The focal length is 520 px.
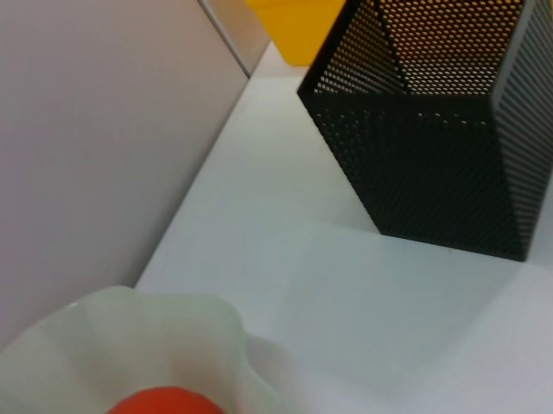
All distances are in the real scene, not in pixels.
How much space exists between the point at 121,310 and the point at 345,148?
0.135 m

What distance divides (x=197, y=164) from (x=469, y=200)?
20.7 cm

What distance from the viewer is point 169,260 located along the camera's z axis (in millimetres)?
334

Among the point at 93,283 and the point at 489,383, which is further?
the point at 93,283

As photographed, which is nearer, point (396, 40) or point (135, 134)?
point (396, 40)

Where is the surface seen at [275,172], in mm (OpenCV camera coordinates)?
(3, -24, 335)

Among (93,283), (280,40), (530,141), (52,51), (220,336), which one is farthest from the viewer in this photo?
(280,40)

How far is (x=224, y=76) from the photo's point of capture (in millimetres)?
377

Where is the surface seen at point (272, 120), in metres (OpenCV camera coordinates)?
(0.001, -0.062, 0.363)

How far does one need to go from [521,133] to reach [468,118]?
0.037m

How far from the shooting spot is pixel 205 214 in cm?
34.3

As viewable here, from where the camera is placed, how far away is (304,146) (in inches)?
13.23

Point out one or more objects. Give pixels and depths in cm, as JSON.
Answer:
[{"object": "fruit plate", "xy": [174, 346], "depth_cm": 25.5}]

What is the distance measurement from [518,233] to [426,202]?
38mm

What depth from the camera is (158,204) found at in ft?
1.134

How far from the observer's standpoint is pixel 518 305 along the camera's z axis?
0.227 m

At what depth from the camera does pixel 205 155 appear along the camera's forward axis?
0.375 m

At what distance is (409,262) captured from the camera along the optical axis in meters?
0.261
